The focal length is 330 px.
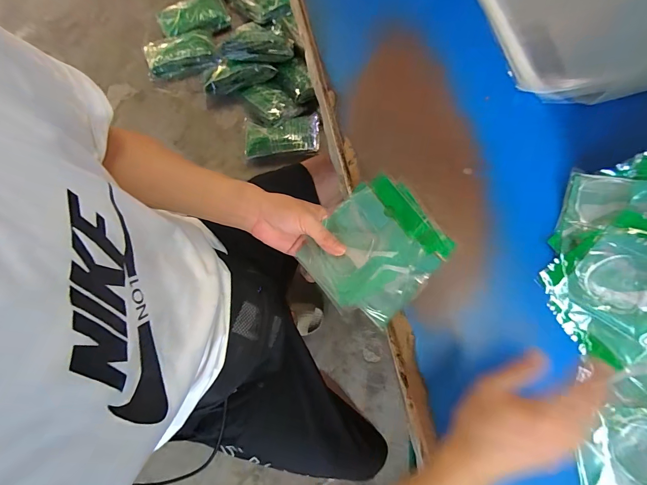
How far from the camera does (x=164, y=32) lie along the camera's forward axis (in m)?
1.434

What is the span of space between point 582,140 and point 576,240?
14.5cm

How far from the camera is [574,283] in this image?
42.1cm

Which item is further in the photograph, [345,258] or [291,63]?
[291,63]

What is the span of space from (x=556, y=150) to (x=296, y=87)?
1.007 meters

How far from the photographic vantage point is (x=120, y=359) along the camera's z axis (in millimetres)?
286

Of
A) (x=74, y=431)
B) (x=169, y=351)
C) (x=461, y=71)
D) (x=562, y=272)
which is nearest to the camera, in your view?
(x=74, y=431)

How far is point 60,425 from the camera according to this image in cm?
22.1

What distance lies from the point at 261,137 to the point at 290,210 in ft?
2.972

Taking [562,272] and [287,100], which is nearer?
[562,272]

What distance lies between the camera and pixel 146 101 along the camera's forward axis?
1319 mm

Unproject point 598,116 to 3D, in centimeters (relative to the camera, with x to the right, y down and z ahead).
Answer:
(38.5, -17.7, 46.6)

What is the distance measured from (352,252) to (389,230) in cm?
5.2

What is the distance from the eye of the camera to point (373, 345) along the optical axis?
1107 millimetres

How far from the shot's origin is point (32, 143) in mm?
248

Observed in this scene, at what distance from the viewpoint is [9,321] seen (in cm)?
19.4

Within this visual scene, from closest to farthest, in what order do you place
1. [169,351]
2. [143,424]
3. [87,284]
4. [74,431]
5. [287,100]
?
[74,431]
[87,284]
[143,424]
[169,351]
[287,100]

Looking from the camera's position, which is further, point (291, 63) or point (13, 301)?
point (291, 63)

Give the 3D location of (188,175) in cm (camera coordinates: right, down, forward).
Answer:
(-17.1, -8.5, 42.2)

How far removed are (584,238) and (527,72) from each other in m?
0.263

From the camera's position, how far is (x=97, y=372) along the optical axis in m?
0.258

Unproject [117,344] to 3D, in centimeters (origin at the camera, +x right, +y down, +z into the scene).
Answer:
(-17.7, 8.7, 28.6)

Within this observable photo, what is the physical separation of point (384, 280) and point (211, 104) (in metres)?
1.224
